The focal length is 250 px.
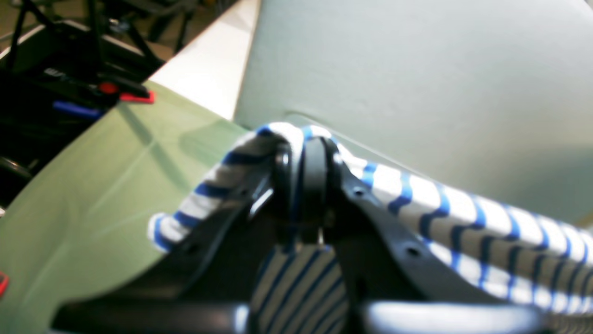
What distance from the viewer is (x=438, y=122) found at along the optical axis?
17.35 inches

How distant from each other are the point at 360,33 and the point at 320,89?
112 mm

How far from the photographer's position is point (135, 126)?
1.573 feet

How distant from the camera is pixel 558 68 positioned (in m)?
0.34

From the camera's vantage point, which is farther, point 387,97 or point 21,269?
point 387,97

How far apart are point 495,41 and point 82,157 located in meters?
0.64

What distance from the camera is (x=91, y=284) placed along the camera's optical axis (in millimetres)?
307

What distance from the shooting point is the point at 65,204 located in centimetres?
35.6

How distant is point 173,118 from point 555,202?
0.80 m

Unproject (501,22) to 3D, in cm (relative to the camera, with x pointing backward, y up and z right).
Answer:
(-31.9, 19.0, 25.7)

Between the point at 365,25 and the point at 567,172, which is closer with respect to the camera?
the point at 365,25

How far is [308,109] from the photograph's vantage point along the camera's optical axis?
48.1 centimetres

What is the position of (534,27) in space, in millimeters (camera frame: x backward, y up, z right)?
(-316, 182, 298)

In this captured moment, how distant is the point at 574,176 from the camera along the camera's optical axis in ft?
1.49

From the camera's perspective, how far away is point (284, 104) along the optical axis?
484 millimetres

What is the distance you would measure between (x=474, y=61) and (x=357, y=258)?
40.9 centimetres

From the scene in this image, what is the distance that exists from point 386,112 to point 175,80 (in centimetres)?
47.2

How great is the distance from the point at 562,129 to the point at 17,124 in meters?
1.19

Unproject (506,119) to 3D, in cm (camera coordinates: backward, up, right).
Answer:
(-41.0, 8.2, 33.7)

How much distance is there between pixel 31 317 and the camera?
0.27 m
